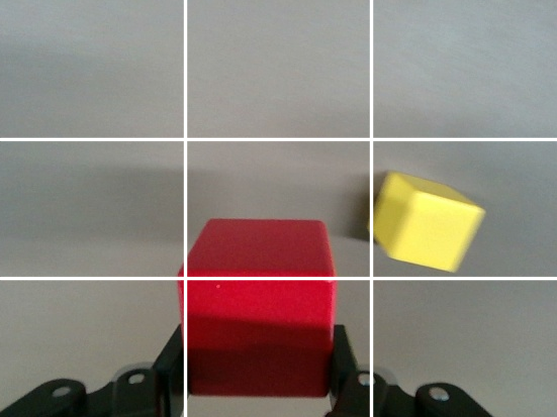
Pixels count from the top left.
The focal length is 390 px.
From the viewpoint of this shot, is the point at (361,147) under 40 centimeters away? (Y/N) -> Y.
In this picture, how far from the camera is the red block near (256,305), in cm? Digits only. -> 12.2
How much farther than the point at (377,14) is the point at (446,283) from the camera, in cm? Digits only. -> 7.9
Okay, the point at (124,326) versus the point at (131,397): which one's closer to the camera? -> point at (131,397)
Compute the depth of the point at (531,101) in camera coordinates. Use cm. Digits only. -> 28.0
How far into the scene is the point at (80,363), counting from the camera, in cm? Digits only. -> 33.8
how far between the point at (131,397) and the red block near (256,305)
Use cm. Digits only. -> 4.2
